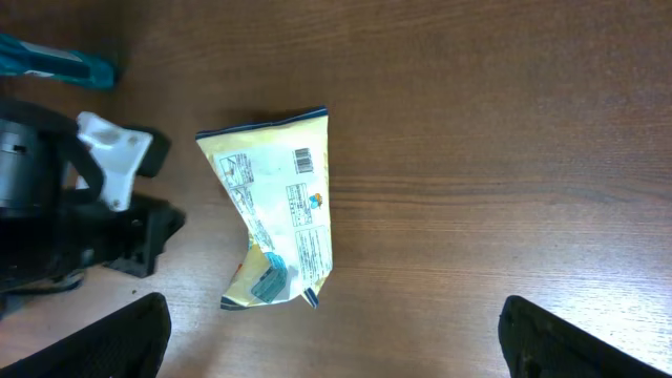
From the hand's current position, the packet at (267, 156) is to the left.
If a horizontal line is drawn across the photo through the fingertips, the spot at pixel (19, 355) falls below it.
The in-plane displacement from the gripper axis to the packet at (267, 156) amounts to 6.2 cm left and 3.4 cm down.
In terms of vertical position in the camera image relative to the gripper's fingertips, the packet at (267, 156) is further up.
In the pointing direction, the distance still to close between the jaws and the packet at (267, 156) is 22.7 cm.
